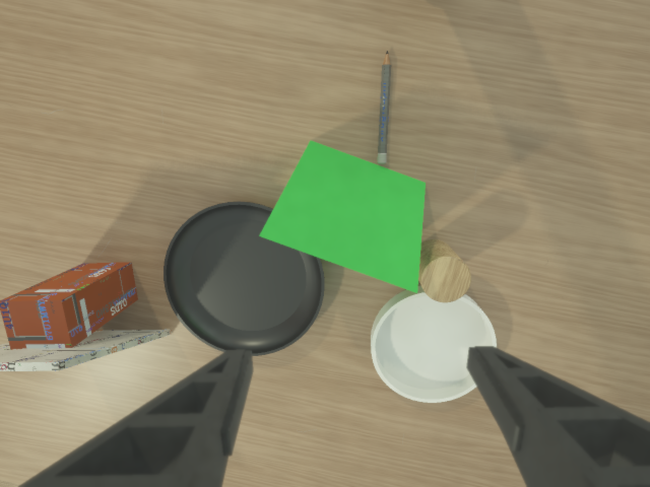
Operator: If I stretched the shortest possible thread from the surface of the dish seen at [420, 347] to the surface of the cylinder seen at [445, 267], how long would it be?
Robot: 7 mm
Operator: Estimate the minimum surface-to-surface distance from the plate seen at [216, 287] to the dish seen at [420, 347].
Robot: 66 mm
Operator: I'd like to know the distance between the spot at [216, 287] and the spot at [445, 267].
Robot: 262 mm
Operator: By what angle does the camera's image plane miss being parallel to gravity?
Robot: 75 deg
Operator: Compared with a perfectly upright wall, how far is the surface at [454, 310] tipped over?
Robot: 90 deg
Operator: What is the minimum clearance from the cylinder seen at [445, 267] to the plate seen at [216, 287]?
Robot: 98 mm
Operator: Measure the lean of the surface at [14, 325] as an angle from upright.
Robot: 90 deg
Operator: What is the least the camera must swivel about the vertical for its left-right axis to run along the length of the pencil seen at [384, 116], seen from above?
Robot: 89 deg
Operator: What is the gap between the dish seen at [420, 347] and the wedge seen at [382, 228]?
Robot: 51 mm
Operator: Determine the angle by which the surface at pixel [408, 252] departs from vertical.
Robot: 29 deg
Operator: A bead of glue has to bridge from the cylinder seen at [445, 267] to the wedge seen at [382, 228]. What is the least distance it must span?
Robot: 17 mm
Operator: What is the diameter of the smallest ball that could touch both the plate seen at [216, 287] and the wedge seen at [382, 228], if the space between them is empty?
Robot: 4 mm
